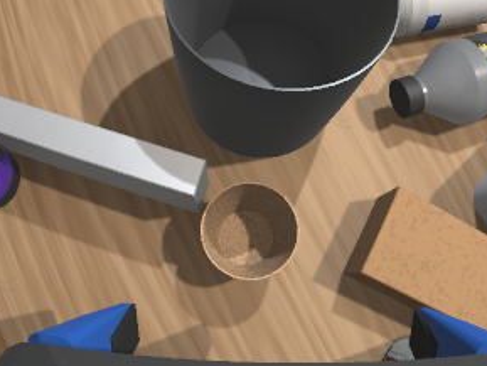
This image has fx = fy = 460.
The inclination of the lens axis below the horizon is 78°.
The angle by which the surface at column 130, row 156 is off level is 0°.
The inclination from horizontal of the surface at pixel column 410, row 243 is 0°.
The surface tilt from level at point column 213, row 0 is 88°.
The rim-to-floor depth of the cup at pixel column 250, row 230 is 5 cm.
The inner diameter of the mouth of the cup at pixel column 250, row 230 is 6 cm.
